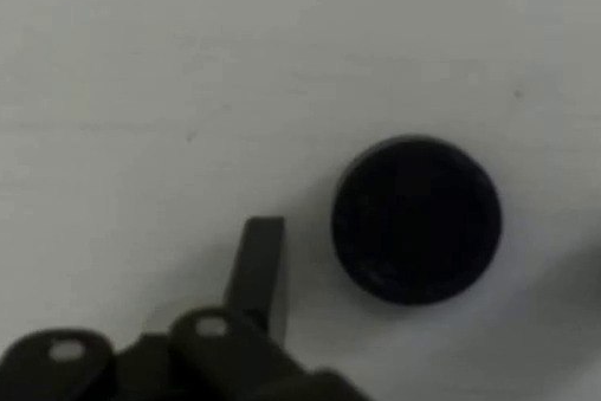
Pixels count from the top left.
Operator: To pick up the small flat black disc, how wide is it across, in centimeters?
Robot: 3.2
